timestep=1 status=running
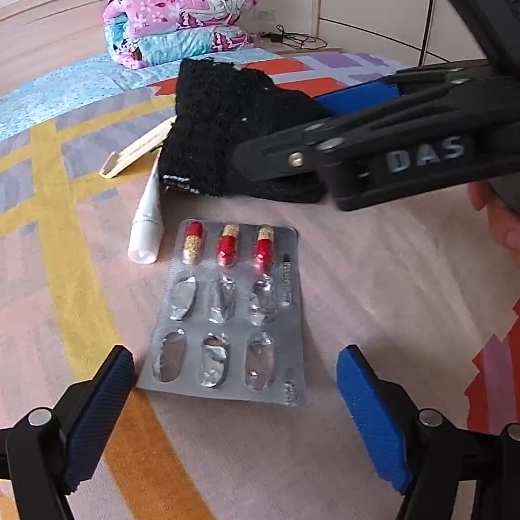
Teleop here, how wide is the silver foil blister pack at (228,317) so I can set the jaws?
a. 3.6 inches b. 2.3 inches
b. 2.3 inches
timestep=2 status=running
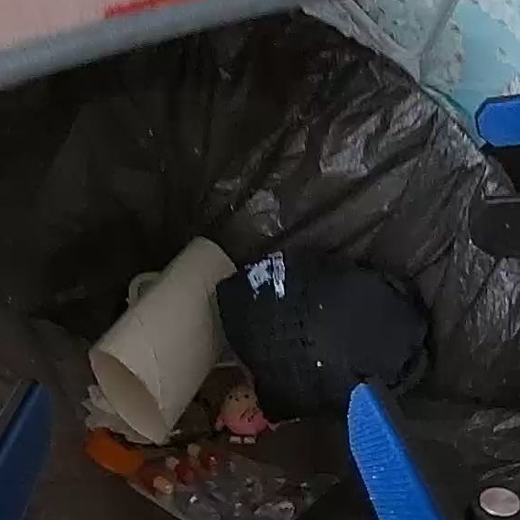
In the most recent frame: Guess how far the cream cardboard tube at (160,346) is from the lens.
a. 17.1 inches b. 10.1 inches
b. 10.1 inches
